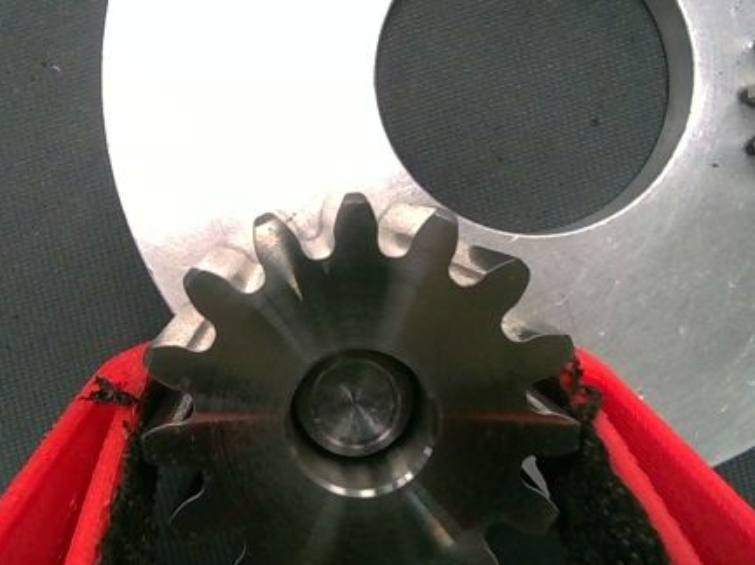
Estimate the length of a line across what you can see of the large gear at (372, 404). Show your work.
Actual span ≈ 4.3 cm
Edge pixels: (170, 404), (550, 404)
Apparent span = 550 − 170 = 380 px
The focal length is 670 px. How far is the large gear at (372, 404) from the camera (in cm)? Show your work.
Distance from the camera = focal length × actual span ÷ apparent span = 670 × 4.3 ÷ 380 = 7.6 cm
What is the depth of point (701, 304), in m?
0.11
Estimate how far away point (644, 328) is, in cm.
11.1
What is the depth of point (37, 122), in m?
0.12
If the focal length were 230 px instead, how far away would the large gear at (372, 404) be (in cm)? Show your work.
Distance from the camera = focal length × actual span ÷ apparent span = 230 × 4.3 ÷ 380 = 2.6 cm
